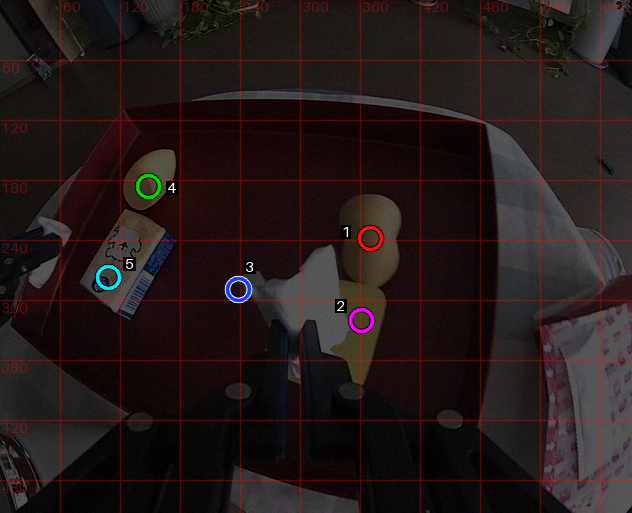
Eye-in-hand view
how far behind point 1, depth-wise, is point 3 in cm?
3.3 centimeters.
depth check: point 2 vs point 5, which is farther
Point 5.
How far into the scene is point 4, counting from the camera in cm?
23.3 centimeters.
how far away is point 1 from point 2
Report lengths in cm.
4.8 centimeters.
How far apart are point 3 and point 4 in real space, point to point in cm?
11.7 centimeters.
